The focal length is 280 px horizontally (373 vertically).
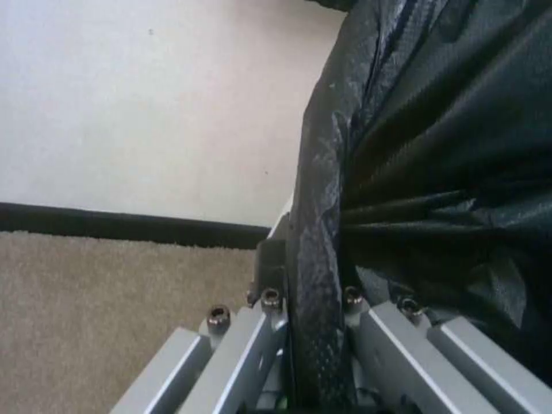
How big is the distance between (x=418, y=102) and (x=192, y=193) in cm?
44.8

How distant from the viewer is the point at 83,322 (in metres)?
0.467

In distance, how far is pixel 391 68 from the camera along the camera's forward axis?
12.3 cm

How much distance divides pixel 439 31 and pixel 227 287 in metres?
0.502

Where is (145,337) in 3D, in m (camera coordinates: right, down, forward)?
(-0.222, 0.165, 0.478)

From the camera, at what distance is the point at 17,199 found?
492 millimetres

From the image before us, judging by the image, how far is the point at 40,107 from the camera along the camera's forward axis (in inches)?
15.50

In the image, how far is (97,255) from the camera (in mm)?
532

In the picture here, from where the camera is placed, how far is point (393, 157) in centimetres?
14.5

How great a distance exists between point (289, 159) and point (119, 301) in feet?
1.178

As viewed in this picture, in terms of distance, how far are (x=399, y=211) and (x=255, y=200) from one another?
0.408 metres

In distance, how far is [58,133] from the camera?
0.420 metres

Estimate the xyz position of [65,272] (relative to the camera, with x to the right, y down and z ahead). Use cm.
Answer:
(-38.0, 8.6, 50.3)

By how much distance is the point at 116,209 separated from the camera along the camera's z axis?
526 mm

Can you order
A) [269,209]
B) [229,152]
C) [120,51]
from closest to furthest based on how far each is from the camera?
[120,51] → [229,152] → [269,209]

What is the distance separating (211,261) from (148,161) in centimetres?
20.1

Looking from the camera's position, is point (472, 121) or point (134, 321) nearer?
point (472, 121)

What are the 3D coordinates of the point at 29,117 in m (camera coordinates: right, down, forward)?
(-0.355, -0.101, 0.400)

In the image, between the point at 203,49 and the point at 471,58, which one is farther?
the point at 203,49

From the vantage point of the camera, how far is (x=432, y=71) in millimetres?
128

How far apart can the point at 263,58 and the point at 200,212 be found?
0.267m

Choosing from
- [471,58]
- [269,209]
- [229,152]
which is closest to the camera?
[471,58]

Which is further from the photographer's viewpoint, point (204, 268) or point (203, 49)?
point (204, 268)
